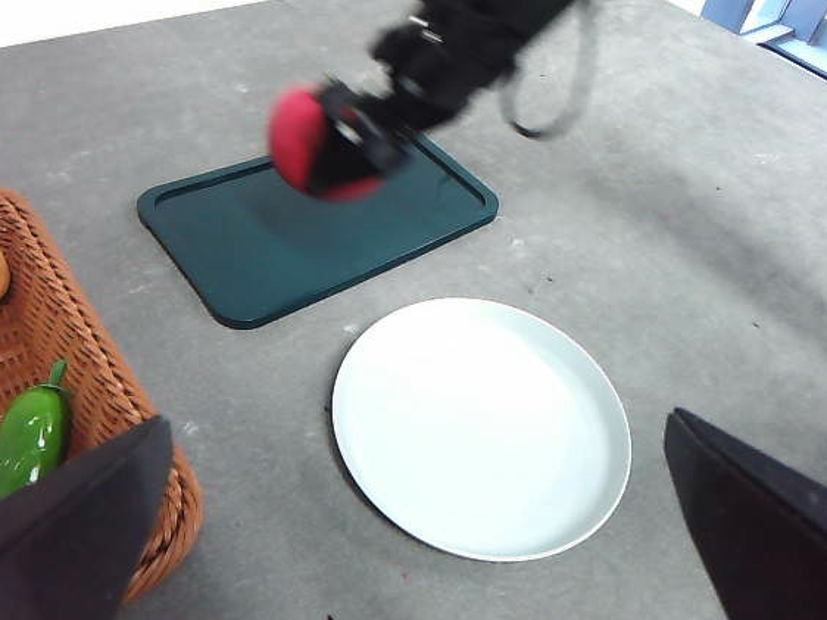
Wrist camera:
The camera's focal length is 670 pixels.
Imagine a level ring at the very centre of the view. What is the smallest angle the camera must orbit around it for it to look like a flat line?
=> 47°
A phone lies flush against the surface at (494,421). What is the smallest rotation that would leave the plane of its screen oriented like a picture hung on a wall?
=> 89°
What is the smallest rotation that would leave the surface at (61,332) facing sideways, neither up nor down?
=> 23°
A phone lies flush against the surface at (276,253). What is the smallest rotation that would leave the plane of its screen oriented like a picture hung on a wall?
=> 89°
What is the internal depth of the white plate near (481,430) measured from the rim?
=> 1.3cm
